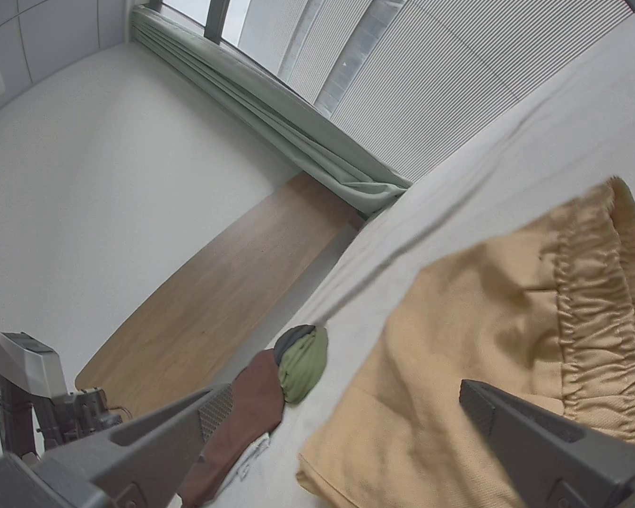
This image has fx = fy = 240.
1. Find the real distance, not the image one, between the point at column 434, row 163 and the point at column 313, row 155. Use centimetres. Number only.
58.7
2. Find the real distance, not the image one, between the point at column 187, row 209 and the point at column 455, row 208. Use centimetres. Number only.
110.8
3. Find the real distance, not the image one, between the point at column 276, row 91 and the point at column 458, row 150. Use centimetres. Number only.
90.8
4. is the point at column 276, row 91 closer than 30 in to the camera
no
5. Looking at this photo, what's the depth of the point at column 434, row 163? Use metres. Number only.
0.990
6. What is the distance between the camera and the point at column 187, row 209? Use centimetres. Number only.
108.5
